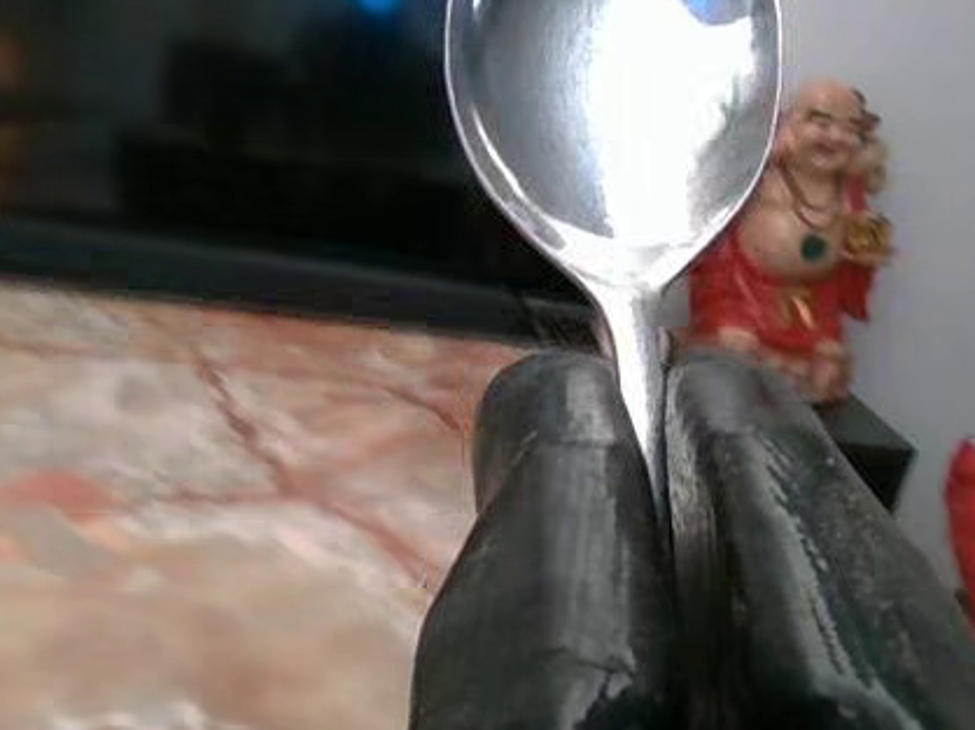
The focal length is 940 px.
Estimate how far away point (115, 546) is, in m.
0.46
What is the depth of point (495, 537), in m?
0.07
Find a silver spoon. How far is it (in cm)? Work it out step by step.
Position in the image: (616, 52)
Edges: (472, 164), (761, 164)
Size in pixels = 761 − 472 = 289 px
True size ≈ 3.6 cm
Distance = focal length × true size ÷ size in pixels = 940 × 3.6 ÷ 289 = 11.7 cm
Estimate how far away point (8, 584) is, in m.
0.42
